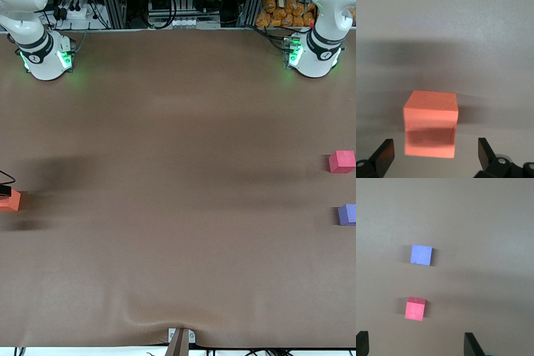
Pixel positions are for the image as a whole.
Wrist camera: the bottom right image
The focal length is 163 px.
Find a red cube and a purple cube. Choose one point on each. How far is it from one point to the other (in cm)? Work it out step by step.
Red cube: at (415, 308), depth ~ 54.1 cm
Purple cube: at (421, 255), depth ~ 50.7 cm
Gap across the image ~ 17.3 cm
Depth gap = 54.1 - 50.7 = 3.4 cm
Total distance = sqrt(gap across the image**2 + depth gap**2) = sqrt(17.3**2 + 3.4**2) = 17.6 cm
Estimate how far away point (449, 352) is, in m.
0.630
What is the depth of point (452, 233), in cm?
55.1
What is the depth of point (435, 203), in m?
0.535
